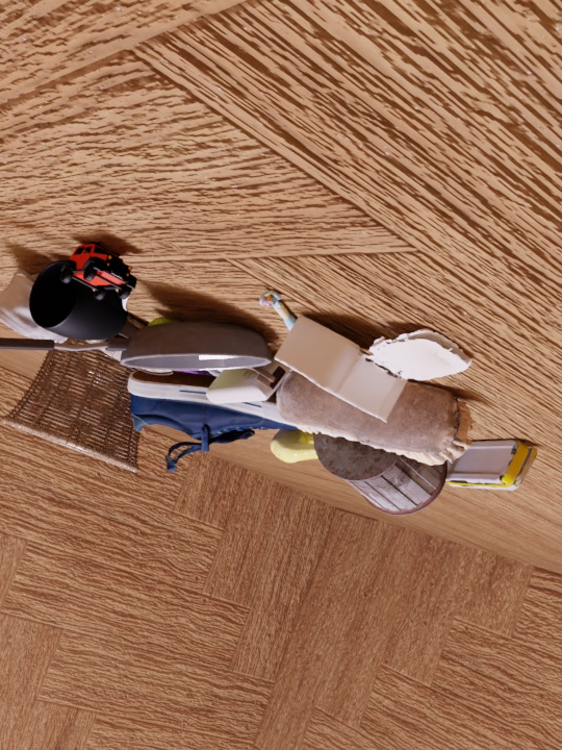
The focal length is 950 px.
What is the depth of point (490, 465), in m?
1.25
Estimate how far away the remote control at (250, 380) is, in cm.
124.2
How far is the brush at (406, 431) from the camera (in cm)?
113.0
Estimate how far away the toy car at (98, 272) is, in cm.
98.3
